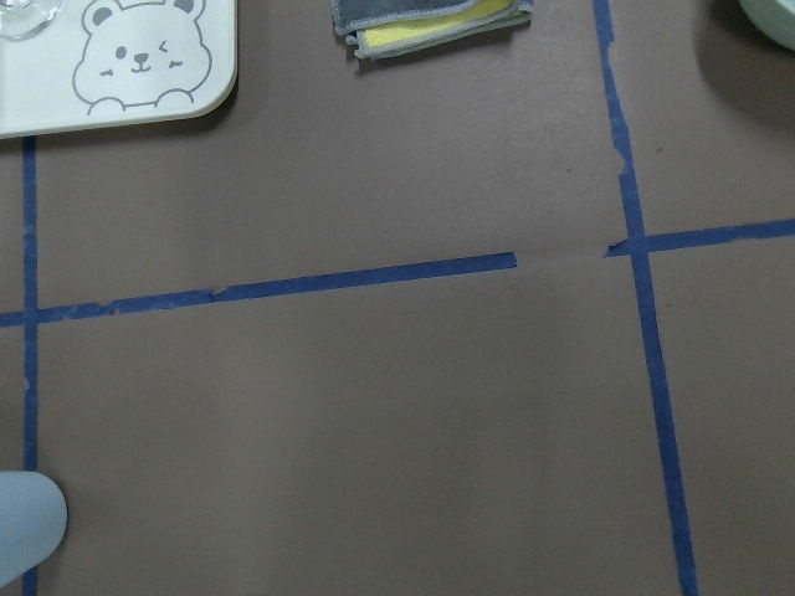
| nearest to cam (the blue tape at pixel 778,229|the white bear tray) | The blue tape. |
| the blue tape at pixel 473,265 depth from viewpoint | 14 inches. |
